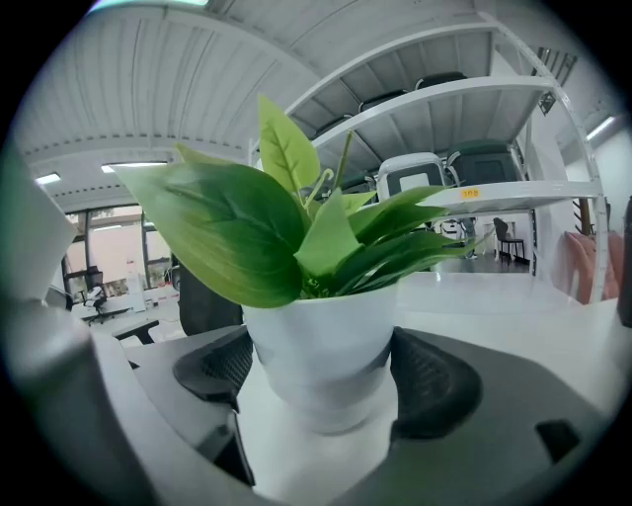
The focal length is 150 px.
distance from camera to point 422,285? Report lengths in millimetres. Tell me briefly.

Roughly 727 millimeters from the viewpoint.

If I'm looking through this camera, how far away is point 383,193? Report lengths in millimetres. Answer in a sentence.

The camera is 631 millimeters from point 383,193.

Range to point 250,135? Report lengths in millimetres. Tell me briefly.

2073 millimeters.

